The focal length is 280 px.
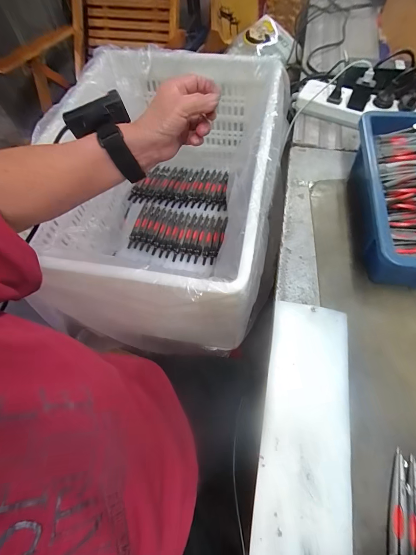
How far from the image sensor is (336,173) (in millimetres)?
480

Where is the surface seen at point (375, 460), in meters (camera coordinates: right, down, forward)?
(0.179, 0.195, 0.281)

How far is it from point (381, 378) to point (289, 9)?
3.362ft

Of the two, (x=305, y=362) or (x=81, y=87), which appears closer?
(x=305, y=362)

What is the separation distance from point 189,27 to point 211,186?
1.691 metres

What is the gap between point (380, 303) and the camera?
36.4 cm

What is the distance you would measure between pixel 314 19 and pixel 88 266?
883mm

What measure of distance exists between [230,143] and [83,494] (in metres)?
0.673

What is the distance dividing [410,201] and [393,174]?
48mm

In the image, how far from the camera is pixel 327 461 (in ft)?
0.913

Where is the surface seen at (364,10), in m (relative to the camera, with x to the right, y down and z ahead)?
(0.414, -0.700, 0.737)

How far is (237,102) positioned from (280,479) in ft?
2.093

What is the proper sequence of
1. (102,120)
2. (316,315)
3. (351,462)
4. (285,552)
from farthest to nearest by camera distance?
1. (316,315)
2. (102,120)
3. (351,462)
4. (285,552)

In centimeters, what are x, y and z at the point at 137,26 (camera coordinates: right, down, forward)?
(-28.7, -103.2, 118.7)

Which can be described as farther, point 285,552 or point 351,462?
point 351,462

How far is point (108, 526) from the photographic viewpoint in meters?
0.194

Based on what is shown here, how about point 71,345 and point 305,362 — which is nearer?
point 71,345

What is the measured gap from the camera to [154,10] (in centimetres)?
112.7

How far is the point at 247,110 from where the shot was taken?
58.6 cm

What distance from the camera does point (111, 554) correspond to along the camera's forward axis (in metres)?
0.188

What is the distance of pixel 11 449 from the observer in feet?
0.529

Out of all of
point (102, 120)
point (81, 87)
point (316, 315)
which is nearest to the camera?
point (102, 120)

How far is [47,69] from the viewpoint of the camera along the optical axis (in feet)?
3.746
